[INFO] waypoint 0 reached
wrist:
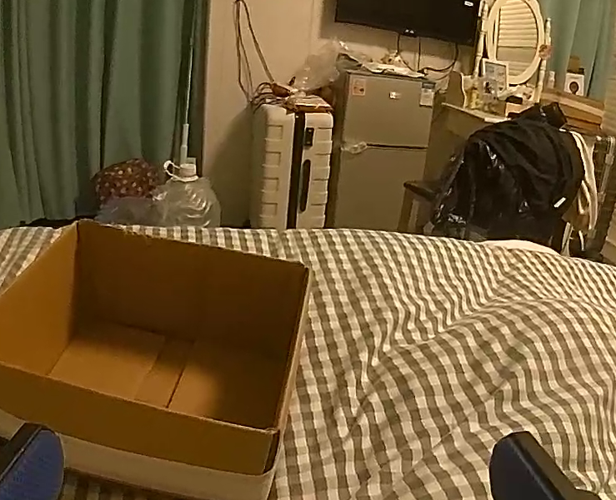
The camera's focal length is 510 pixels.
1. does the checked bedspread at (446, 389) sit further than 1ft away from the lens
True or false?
true
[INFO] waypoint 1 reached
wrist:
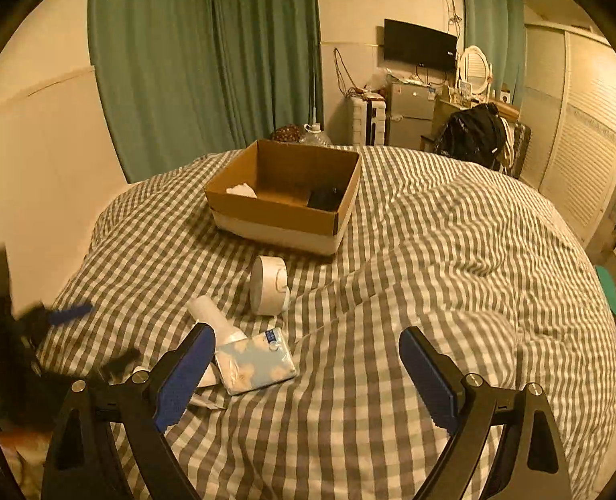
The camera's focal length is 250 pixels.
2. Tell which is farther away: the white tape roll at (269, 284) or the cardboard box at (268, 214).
the cardboard box
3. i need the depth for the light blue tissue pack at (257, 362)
0.7ft
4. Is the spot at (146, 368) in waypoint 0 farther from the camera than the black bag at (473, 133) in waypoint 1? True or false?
false
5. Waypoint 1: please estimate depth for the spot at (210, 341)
0.3ft
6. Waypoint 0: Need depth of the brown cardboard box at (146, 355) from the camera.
1.4ft
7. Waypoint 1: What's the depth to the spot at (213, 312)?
0.9ft
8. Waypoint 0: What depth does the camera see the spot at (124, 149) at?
7.6ft
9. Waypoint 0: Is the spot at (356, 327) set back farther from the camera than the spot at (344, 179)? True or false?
false
